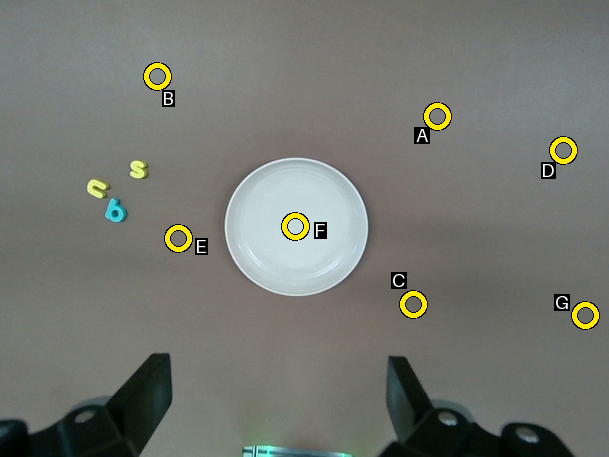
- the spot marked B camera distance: 48.5 centimetres
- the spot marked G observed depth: 56.5 centimetres
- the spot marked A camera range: 49.2 centimetres
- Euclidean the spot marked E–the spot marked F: 17.5 centimetres
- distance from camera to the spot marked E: 54.4 centimetres
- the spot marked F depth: 53.2 centimetres
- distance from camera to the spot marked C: 56.5 centimetres
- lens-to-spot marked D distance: 50.1 centimetres
